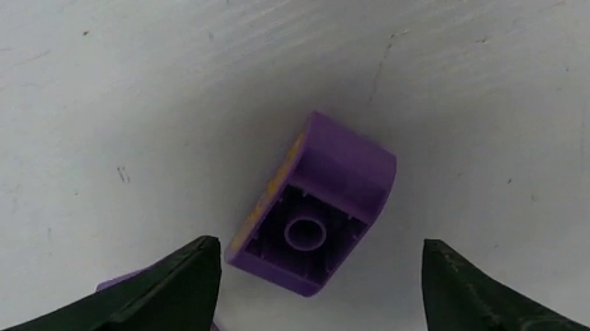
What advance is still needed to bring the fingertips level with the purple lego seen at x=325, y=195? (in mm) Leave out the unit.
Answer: 13
